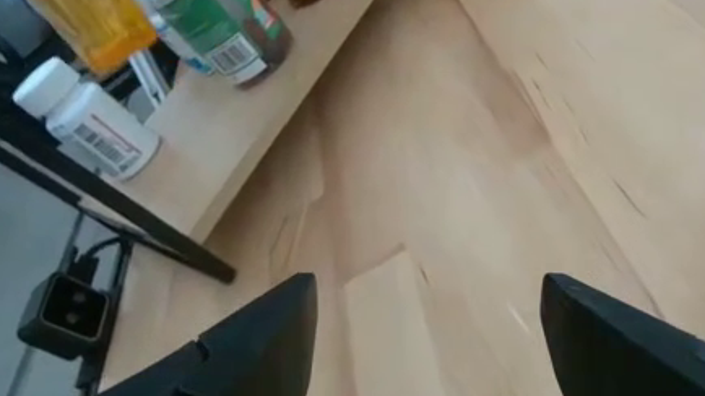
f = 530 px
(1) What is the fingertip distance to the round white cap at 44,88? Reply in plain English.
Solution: Distance from the fingertips to the round white cap at 44,88: 14.6 inches.
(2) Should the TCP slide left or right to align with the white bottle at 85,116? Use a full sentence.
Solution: Relative to the end effector, the white bottle at 85,116 falls on the left.
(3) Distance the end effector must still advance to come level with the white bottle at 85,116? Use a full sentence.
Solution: The approach-axis offset between the TCP and the white bottle at 85,116 is 11.2 inches.
